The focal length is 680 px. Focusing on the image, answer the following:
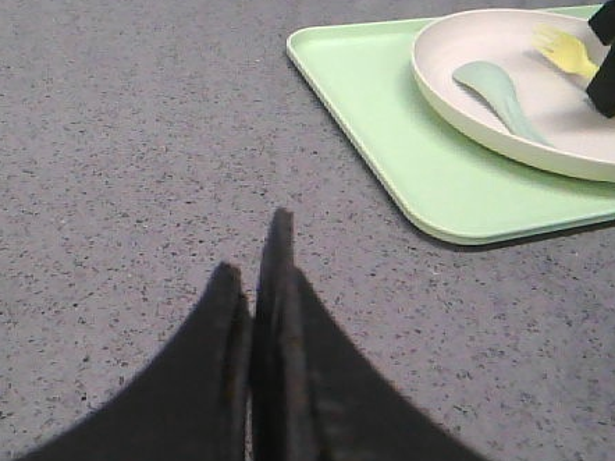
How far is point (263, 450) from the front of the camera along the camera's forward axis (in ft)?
0.325

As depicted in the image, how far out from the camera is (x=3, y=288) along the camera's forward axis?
0.329 metres

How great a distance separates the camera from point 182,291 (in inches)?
13.37

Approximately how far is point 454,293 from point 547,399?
0.218 feet

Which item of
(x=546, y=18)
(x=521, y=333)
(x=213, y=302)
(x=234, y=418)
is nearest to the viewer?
(x=234, y=418)

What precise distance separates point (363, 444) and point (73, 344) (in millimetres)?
265

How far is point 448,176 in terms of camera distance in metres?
0.432

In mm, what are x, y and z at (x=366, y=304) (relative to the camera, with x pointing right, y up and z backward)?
(29, -36, -348)

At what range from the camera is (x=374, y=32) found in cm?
57.6

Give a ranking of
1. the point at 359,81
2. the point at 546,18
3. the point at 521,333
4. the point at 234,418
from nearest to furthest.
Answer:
the point at 234,418
the point at 521,333
the point at 359,81
the point at 546,18

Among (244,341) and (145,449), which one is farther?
(244,341)

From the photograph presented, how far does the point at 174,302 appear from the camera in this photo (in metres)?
0.334

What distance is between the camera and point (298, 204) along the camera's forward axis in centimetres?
40.0

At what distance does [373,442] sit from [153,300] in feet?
0.902

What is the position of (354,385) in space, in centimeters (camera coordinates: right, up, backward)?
(0.5, -1.8, -8.3)

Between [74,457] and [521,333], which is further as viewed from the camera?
[521,333]

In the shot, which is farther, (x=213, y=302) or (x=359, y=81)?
(x=359, y=81)

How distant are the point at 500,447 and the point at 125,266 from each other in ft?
0.628

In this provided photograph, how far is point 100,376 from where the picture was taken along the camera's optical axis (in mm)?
299

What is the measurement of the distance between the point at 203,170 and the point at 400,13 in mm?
313

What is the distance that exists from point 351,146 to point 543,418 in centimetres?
20.8

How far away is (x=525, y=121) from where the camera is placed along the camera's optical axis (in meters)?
0.474

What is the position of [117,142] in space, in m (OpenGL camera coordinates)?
(-0.122, 0.056, -0.429)
